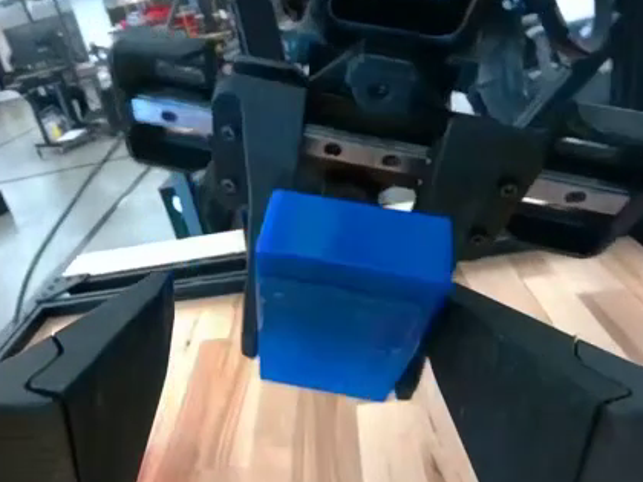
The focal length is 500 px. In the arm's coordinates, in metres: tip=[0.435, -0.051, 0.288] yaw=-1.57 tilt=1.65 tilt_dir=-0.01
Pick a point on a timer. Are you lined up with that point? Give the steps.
Timer: pixel (354, 291)
Going straight down, the gripper lands at: (306, 359)
Offset right in the image ≈ 0.010 m
Offset up in the image ≈ -0.017 m (as if seen from straight overhead; perspective puts the point's pixel above the landing spot)
Image right, in the arm's axes = (cos(yaw), sin(yaw)) = (cos(-1.57), sin(-1.57)) = (0.001, -1.000)
Image up, in the arm's axes = (-sin(yaw), cos(yaw)) = (1.000, 0.001)
Move = offset right × image right + offset up × image up = 0.010 × (0.001, -1.000) + (-0.017) × (1.000, 0.001) = (-0.017, -0.010) m
New position = tip + move = (0.435, -0.051) + (-0.017, -0.010) = (0.418, -0.061) m
Length of the move = √((-0.017)² + (-0.010)²) = 0.01972 m
Lined up (within 0.02 m)? 0.01972 < 0.02, so yes
